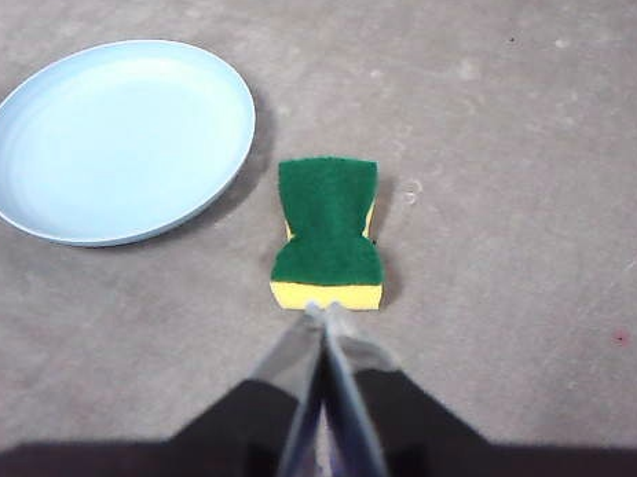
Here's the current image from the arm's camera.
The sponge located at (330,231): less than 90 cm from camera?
Yes.
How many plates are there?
There is one plate.
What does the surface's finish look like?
It is a mottled grey-brown with small specks and faint marks.
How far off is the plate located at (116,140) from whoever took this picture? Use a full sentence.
The estimated depth of the plate located at (116,140) from the camera is 47.2 cm.
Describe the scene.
A light blue plate sits at the upper left of a grey-brown surface, with a green and yellow sponge to its right. The tips of a gripper reach in from the bottom edge, close to the sponge. The rest of the surface is mostly bare.
